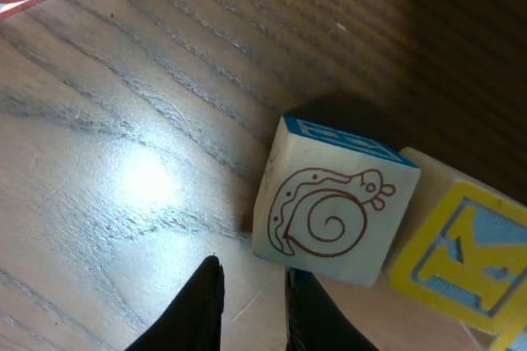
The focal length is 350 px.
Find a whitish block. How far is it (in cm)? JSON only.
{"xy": [479, 250], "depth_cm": 7.5}
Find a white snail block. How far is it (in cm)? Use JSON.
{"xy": [338, 181], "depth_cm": 7.5}
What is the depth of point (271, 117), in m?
0.102
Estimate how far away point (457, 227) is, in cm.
7.4
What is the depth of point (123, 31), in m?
0.099
